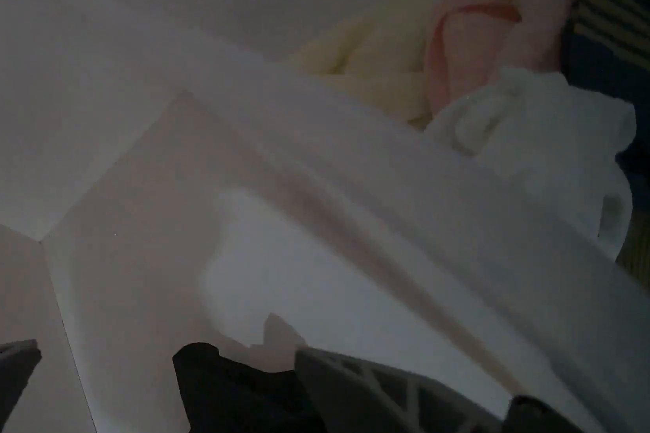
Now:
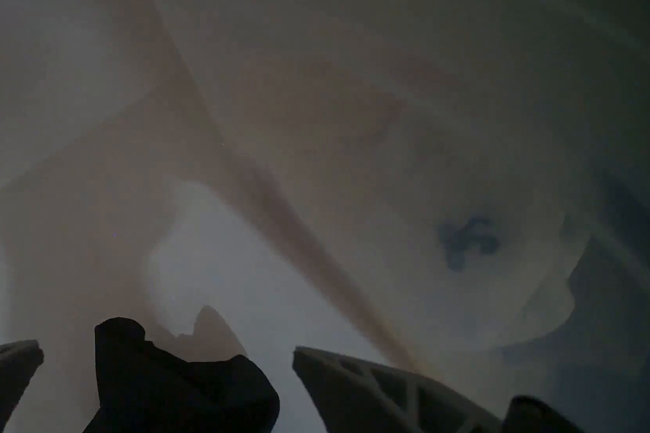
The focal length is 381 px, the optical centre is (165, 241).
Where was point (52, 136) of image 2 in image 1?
[93, 166]
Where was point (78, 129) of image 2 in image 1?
[115, 153]
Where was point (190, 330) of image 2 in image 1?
[260, 340]
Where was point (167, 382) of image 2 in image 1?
[248, 400]
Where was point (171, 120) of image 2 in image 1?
[201, 126]
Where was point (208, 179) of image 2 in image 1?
[250, 183]
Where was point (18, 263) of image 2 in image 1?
[89, 293]
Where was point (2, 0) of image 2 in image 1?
[13, 57]
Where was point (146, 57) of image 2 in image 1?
[163, 68]
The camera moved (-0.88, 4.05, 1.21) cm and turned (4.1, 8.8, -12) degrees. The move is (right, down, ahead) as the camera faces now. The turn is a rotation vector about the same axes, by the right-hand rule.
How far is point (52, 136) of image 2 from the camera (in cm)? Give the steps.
Same point in image 1: (93, 166)
Lens distortion: small
Corrected for the turn = (93, 166) rotated by (-4.1, -8.8, 12) degrees = (47, 172)
Disparity in y = 172 - 136 = 36 px
Pixels from centre = 172 - 241 = -69 px
Depth = (focal length * move down - pixels from centre * move ahead) / disparity = (381 * 4.05 - (-69) * 1.21) / 36 = (1543.05 - (-83.49)) / 36 = 1626.54 / 36 = 45.2 cm
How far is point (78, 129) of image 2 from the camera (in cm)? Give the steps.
Same point in image 1: (115, 153)
Lens distortion: small
Corrected for the turn = (115, 153) rotated by (-4.1, -8.8, 12) degrees = (73, 164)
Disparity in y = 164 - 129 = 35 px
Pixels from centre = 164 - 241 = -77 px
Depth = (focal length * move down - pixels from centre * move ahead) / disparity = (381 * 4.05 - (-77) * 1.21) / 35 = (1543.05 - (-93.17)) / 35 = 1636.22 / 35 = 46.7 cm
